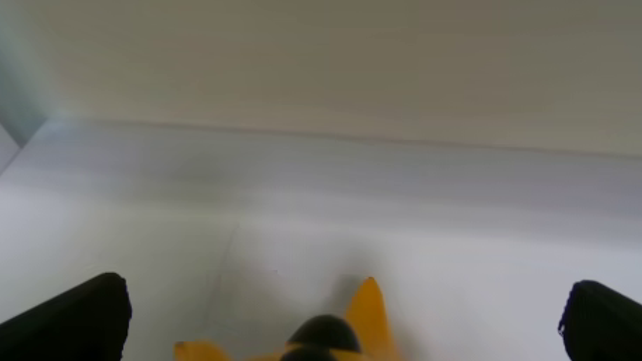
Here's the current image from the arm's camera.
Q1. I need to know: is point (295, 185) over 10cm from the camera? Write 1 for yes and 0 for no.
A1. 1

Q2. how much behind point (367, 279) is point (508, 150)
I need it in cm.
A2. 4.8cm

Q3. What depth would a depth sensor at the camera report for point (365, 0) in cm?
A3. 20.5cm

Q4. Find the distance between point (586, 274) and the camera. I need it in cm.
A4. 20.1cm

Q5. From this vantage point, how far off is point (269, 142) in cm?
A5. 27.7cm

